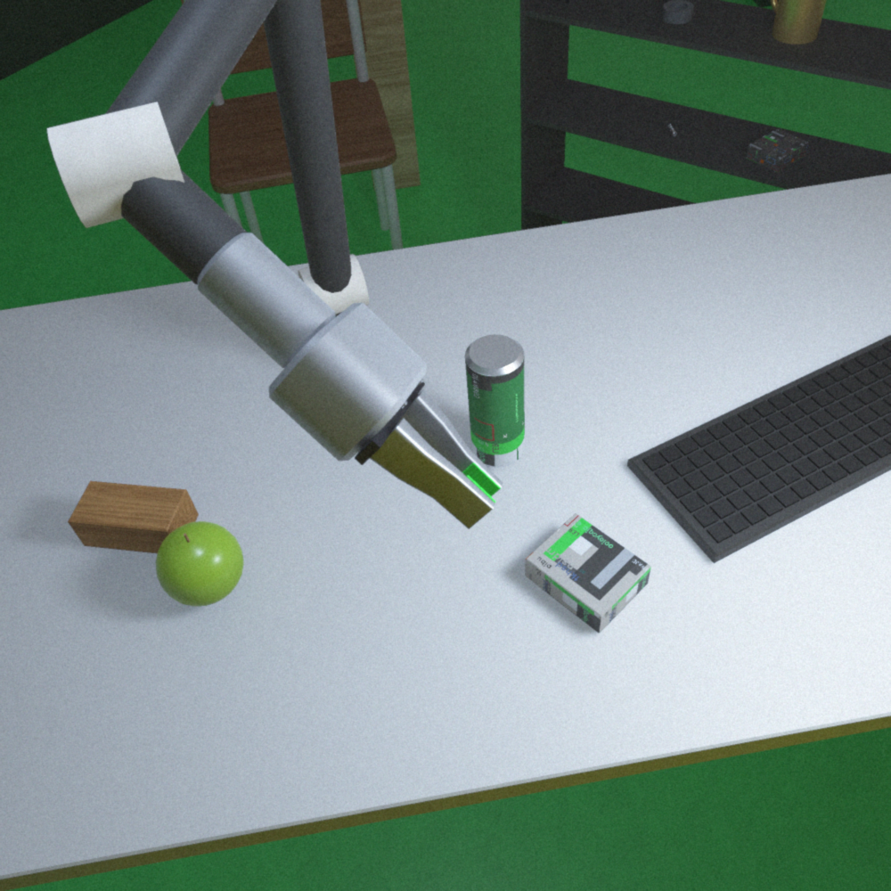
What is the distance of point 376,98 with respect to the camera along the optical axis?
2.17m

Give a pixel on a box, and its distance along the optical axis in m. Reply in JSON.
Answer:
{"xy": [587, 572], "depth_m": 0.724}

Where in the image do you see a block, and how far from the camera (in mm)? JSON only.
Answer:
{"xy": [130, 516], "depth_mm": 783}

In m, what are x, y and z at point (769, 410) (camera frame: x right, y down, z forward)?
(0.321, -0.035, 0.845)

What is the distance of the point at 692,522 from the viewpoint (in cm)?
76.8

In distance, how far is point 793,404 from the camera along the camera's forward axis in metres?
0.85

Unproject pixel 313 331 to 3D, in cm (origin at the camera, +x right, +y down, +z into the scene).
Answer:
(-7.0, -6.0, 45.2)

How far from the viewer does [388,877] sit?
139.2cm

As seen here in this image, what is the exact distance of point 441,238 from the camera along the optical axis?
253.0 cm

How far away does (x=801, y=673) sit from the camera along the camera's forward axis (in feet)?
2.24

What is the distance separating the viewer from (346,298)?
82.9cm

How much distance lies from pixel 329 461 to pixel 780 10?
43.66 inches

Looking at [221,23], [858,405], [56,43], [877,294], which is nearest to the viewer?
[221,23]

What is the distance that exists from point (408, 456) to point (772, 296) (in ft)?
2.23

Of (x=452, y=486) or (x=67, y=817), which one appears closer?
(x=452, y=486)

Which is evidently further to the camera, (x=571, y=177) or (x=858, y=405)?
(x=571, y=177)

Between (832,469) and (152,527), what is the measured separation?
627 mm

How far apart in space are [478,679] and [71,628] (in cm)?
36.5

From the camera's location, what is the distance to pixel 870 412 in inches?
32.82
